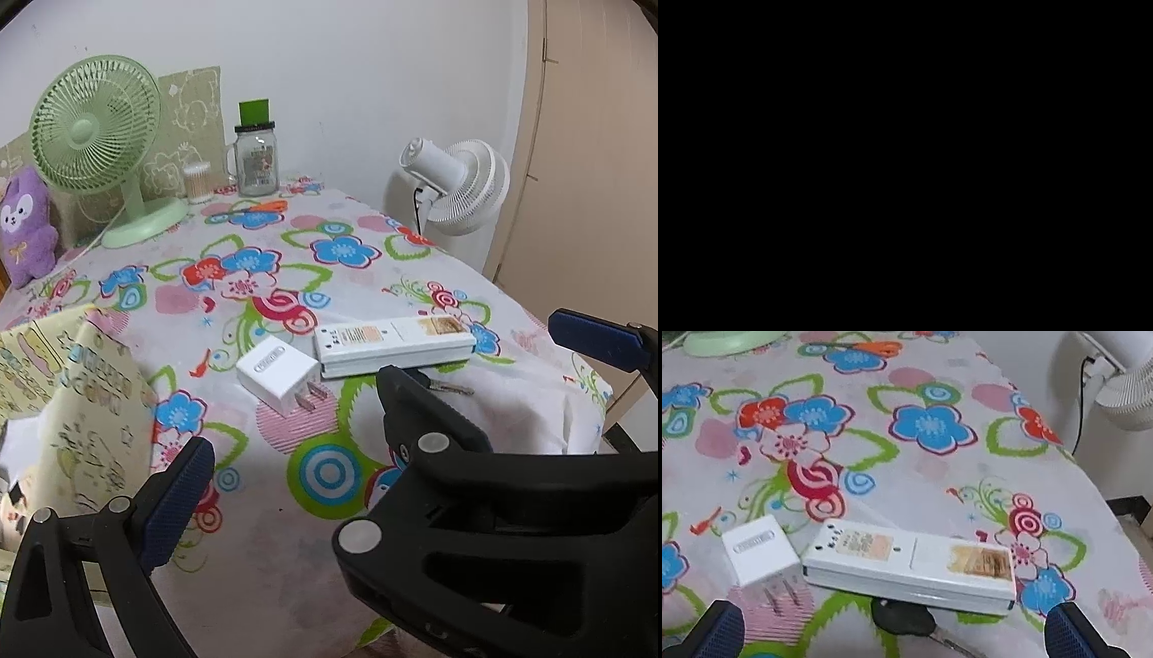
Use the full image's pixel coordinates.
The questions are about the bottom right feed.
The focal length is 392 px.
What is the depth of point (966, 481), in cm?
30.8
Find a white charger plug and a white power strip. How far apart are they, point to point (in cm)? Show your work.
White charger plug: pixel (761, 552), depth ~ 21.9 cm
White power strip: pixel (910, 568), depth ~ 21.4 cm
Difference in the image plane ~ 8.7 cm
Depth difference = 21.9 - 21.4 = 0.5 cm
Straight-line distance = sqrt(difference in the image plane**2 + depth difference**2) = sqrt(8.7**2 + 0.5**2) = 8.7 cm
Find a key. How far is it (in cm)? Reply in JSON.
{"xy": [906, 622], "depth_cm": 21.4}
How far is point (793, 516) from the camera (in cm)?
27.3
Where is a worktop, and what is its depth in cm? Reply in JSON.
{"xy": [935, 470], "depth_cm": 31.5}
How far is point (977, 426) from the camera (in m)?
0.367
